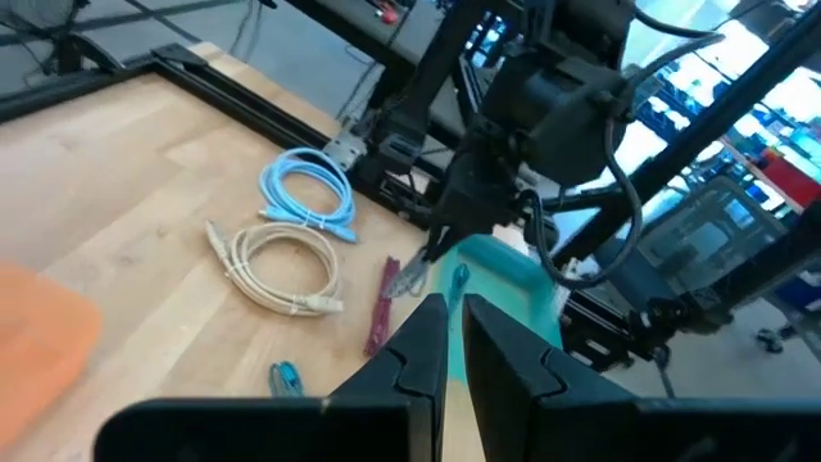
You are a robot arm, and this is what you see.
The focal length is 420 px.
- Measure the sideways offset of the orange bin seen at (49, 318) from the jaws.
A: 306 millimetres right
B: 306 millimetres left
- B
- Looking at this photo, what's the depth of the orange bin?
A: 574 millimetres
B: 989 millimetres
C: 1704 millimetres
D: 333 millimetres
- D
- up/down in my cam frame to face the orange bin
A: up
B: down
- B
